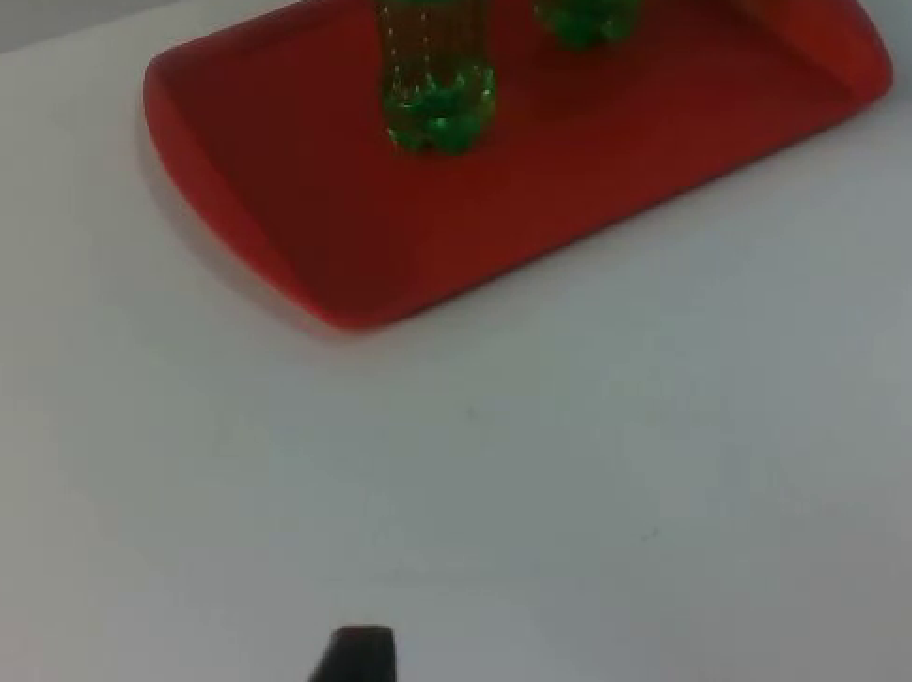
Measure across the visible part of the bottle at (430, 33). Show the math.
Actual size ≈ 5.3 cm
Edges: (379, 35), (486, 32)
Size in the image = √((486 - 379)² + (35 - 32)²) = 107 px
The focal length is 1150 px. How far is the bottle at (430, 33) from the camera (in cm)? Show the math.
Distance = focal length · actual size / size in the image = 1150 · 5.3 / 107 = 57.0 cm
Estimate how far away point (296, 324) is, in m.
0.55
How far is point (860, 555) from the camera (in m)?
0.45
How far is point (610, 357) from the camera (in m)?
0.52
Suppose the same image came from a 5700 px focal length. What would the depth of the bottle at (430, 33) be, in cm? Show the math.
Distance = focal length · actual size / size in the image = 5700 · 5.3 / 107 = 282.3 cm
